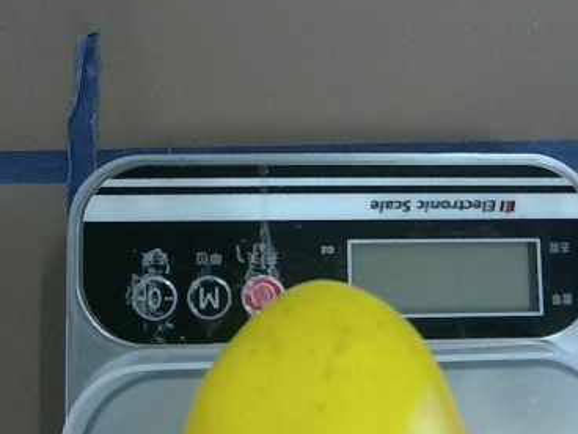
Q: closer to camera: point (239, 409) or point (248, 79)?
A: Pretty sure it's point (239, 409).
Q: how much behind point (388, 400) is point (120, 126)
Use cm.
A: Close to 7.5 cm.
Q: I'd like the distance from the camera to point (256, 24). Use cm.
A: Its depth is about 21.9 cm.
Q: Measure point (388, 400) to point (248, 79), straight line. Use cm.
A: Roughly 11.4 cm.
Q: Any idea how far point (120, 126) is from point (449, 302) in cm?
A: roughly 10.6 cm
